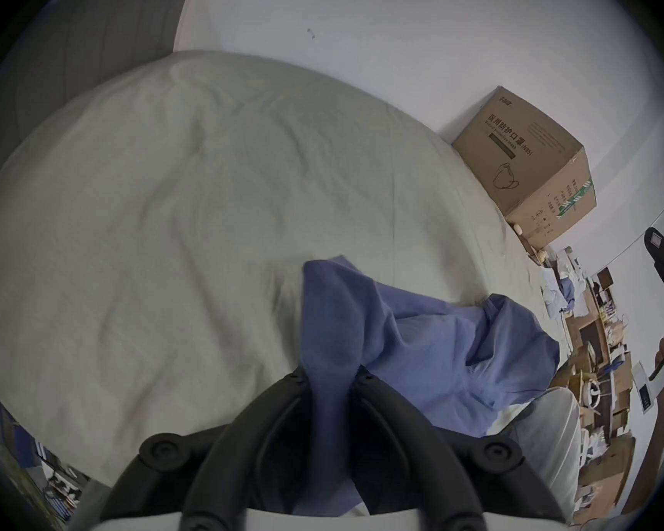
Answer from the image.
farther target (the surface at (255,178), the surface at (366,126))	The surface at (366,126).
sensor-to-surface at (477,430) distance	15.4 cm.
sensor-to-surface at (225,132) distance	23.8 cm.
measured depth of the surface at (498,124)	72.1 cm.
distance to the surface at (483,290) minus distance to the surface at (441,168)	-24.9 cm.
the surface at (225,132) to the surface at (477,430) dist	47.1 cm.
